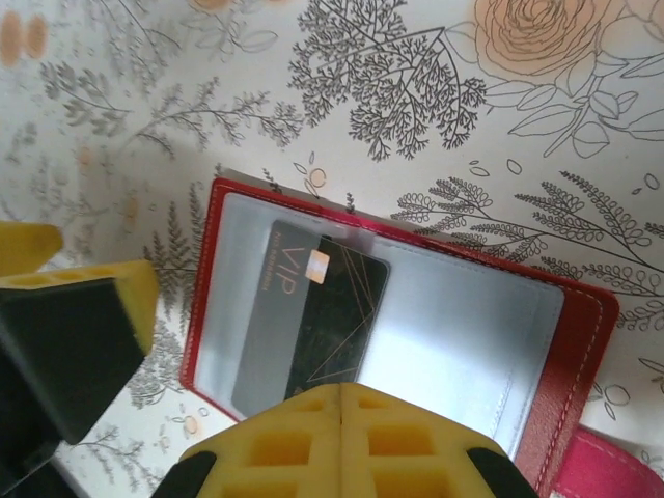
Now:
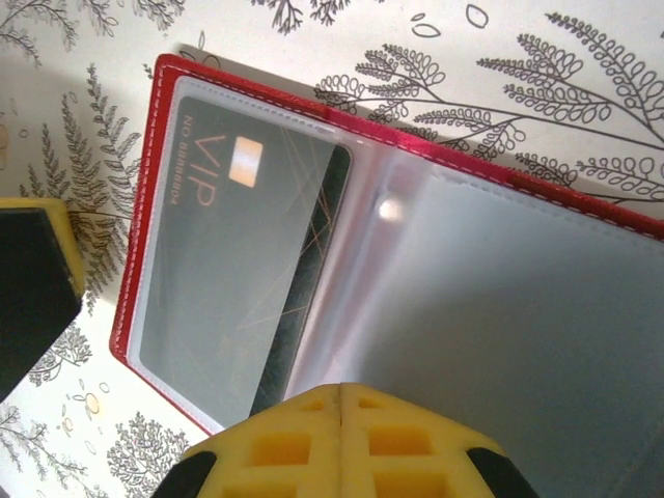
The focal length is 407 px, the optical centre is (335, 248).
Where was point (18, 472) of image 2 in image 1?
[109, 484]
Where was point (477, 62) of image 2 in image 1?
[514, 196]
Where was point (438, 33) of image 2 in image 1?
[487, 174]
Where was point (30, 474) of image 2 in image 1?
[122, 486]
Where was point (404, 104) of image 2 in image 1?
[463, 217]
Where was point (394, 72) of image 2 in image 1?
[457, 195]
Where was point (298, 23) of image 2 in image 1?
[387, 155]
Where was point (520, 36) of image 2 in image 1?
[543, 183]
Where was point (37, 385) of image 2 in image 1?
[139, 408]
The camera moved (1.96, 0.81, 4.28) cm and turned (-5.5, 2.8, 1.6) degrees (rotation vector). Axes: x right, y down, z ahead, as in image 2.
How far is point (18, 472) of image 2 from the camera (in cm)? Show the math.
Match in image 1: (109, 484)
Lens distortion: small
Without the rotation = (109, 484) rotated by (5.5, -2.8, -1.6) degrees = (101, 446)
Shift in x = 101 − 18 = 83 px
Pixels from centre = 101 − 335 = -234 px
Depth = (focal length × move right − pixels from centre × move ahead) / shift = (407 × 1.96 − (-234) × 4.28) / 83 = (797.72 − (-1001.52)) / 83 = 1799.24 / 83 = 21.7 cm
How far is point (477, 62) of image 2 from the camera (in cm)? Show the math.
Match in image 1: (514, 196)
Lens distortion: small
Without the rotation = (514, 196) rotated by (5.5, -2.8, -1.6) degrees = (492, 152)
Shift in y = 152 − 62 = 90 px
Pixels from centre = 152 − 248 = -96 px
Depth = (focal length × move down − pixels from centre × move ahead) / shift = (407 × 0.81 − (-96) × 4.28) / 90 = (329.67 − (-410.88)) / 90 = 740.55 / 90 = 8.2 cm
